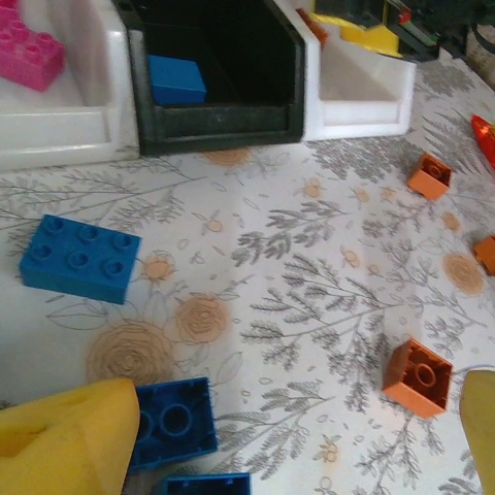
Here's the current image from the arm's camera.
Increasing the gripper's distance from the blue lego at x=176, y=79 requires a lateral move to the right.
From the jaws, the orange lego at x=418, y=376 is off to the right as seen in the photo.
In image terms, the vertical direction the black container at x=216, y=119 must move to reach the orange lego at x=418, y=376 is down.
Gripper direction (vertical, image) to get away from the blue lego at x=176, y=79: down.
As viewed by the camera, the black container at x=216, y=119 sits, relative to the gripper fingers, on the left.
